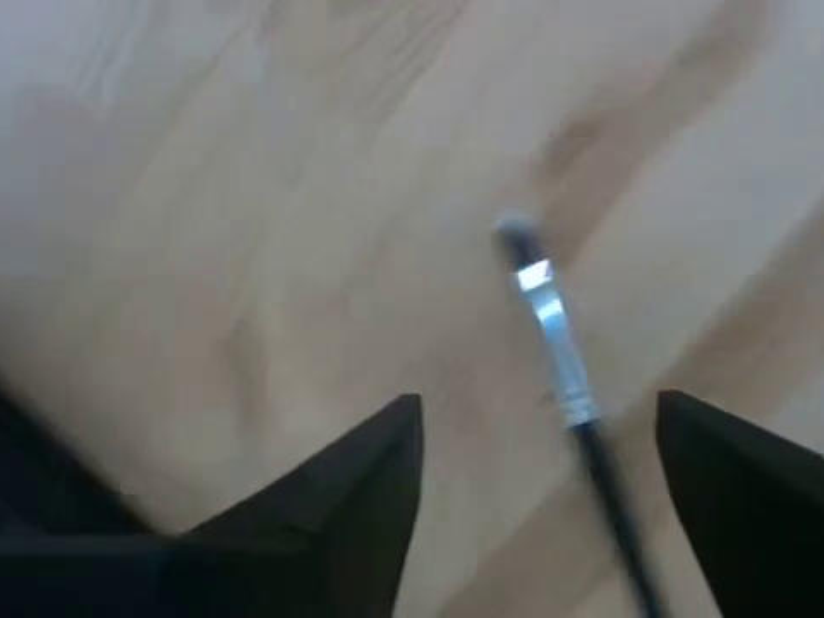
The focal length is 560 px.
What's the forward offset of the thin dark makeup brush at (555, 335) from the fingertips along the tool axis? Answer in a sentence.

Along where the gripper points, the separation between its tips and the thin dark makeup brush at (555, 335) is 0.03m.

